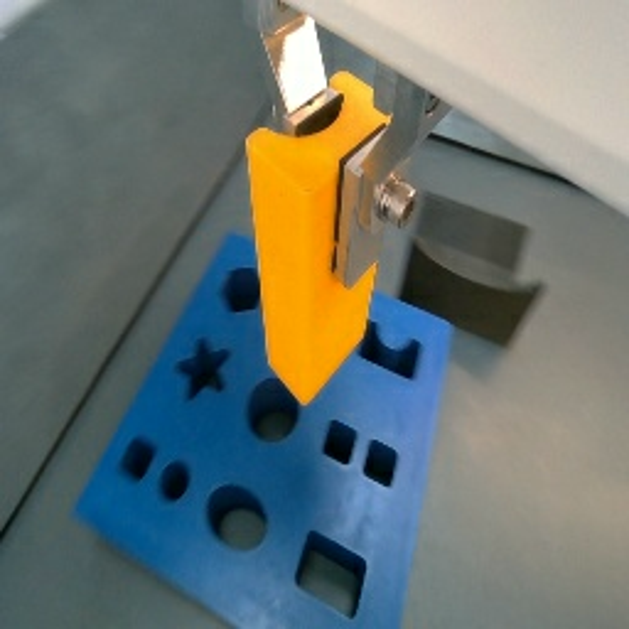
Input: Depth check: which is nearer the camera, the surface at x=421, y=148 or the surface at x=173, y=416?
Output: surface at x=173, y=416
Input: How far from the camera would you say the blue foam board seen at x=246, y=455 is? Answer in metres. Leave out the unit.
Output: 0.289
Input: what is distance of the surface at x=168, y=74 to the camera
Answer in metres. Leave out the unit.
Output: 0.411
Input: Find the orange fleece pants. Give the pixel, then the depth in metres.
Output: not in the image
